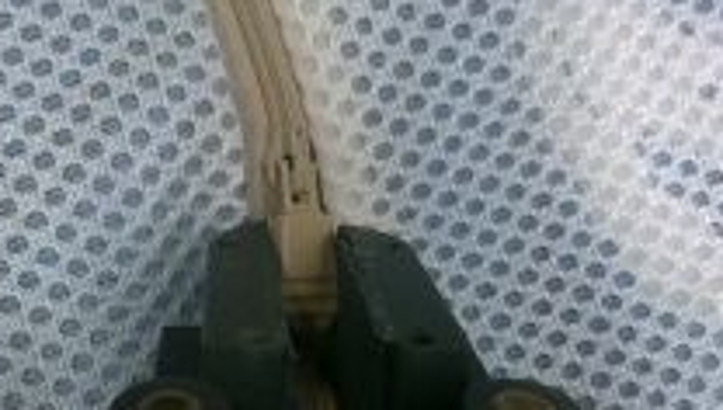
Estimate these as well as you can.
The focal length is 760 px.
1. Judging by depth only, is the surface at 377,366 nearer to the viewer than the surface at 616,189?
Yep.
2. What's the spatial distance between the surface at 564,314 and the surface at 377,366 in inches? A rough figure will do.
Approx. 2 inches.
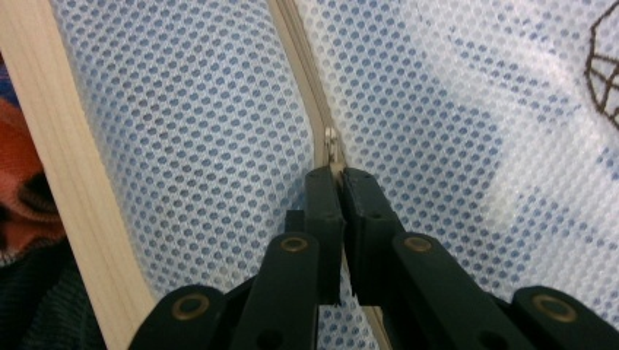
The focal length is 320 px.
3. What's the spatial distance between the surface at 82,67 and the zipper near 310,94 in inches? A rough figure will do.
Approx. 3 inches.
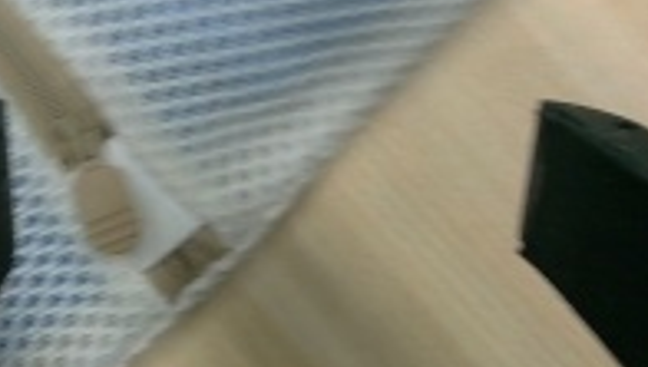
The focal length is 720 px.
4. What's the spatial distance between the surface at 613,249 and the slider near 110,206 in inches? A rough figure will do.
Approx. 4 inches.
